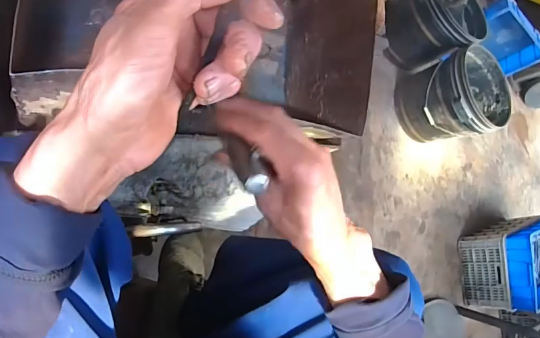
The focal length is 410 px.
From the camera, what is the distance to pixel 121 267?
0.329 metres

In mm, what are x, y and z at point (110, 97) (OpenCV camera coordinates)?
(-71, -34, 173)

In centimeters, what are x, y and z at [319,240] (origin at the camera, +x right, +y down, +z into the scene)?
(4.0, 5.8, 33.0)

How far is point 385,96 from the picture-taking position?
180.0 cm

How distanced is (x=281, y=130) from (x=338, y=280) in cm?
13.3

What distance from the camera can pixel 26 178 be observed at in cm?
18.2

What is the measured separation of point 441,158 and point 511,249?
0.592 meters

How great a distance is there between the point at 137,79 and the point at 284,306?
0.967 ft

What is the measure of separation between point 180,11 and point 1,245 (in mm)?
147

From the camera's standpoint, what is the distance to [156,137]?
22.2cm

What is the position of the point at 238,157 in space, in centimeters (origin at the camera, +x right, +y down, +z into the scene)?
(-2.4, -0.9, 30.9)

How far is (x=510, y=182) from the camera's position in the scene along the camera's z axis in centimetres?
229.8

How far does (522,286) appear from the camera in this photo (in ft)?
5.059

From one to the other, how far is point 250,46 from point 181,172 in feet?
1.205

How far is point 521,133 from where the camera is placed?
2.507m

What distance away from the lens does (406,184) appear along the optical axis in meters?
1.793

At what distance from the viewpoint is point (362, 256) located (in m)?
0.350
